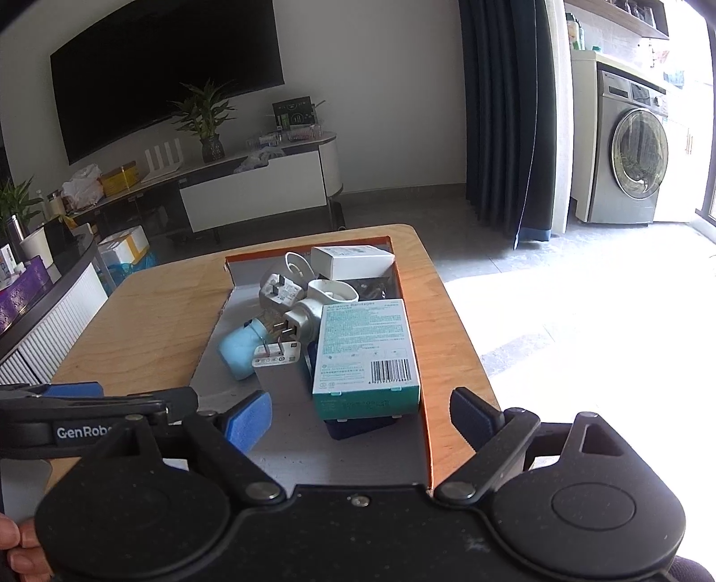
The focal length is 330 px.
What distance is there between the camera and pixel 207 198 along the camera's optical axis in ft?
3.994

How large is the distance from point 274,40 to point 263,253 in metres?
1.421

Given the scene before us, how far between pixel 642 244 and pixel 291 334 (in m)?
1.782

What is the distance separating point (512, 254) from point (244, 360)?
3.881 ft

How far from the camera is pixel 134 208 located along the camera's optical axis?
1304 mm

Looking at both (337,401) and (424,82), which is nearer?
(337,401)

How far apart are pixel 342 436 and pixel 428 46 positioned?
1.749 meters

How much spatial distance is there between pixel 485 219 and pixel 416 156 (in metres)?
0.530

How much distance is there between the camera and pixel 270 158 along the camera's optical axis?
118.8 cm

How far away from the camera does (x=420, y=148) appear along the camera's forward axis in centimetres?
158.8

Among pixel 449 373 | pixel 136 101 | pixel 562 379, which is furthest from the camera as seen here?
pixel 136 101

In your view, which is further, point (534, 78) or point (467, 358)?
point (534, 78)

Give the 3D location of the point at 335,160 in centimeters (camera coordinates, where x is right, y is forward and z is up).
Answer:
(-11.2, 140.5, 70.2)

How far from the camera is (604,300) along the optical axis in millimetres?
925

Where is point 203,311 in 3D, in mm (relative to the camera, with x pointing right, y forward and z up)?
(-216, 427, 6)

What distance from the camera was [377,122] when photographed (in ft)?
4.885

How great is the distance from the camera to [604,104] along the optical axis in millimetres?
982

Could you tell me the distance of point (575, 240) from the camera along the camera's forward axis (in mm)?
1263

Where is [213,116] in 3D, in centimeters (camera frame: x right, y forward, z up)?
(-66.4, 121.5, 89.6)

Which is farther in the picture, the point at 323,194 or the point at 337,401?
the point at 323,194

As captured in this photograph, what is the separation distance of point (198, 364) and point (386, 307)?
0.221 metres

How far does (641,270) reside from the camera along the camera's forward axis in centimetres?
103.9

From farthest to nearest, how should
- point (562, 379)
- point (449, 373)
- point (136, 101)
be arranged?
point (136, 101) > point (562, 379) > point (449, 373)
